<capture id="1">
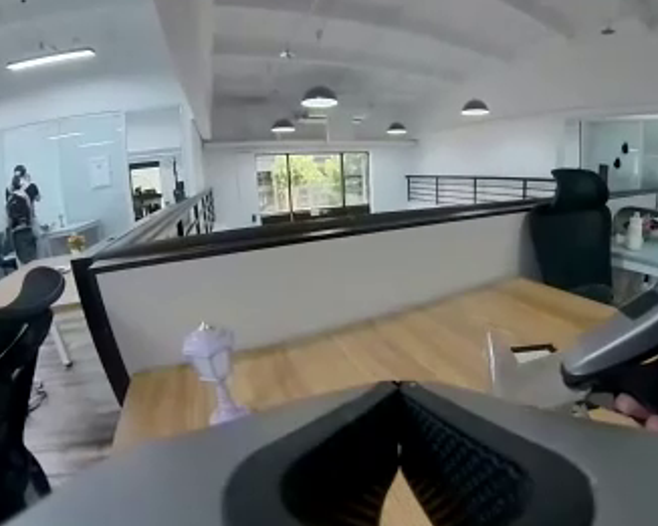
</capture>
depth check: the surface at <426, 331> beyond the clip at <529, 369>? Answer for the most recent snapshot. Yes.
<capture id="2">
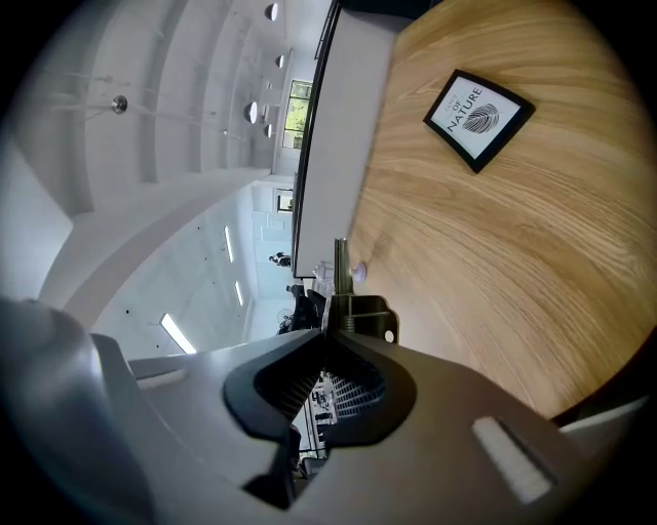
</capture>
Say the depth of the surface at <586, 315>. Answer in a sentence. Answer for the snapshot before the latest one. Seen from the camera, the surface at <586, 315> lies at a depth of 64.8 cm.
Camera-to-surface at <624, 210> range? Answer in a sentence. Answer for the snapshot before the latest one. In camera coordinates, the surface at <624, 210> has a depth of 131.7 cm.
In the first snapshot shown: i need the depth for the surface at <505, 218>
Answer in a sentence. From the lens, the surface at <505, 218> is about 93.8 cm away.
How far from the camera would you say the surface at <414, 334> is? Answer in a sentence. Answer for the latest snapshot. Looking through the camera, the surface at <414, 334> is about 31.6 cm away.
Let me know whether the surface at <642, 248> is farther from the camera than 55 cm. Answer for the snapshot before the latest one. Yes.
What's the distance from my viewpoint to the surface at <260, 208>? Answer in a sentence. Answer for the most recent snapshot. Along the camera's viewing axis, the surface at <260, 208> is 526.0 cm out.
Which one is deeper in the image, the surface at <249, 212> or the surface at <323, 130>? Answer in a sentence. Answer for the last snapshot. Between the surface at <323, 130> and the surface at <249, 212>, the one lying at greater depth is the surface at <249, 212>.
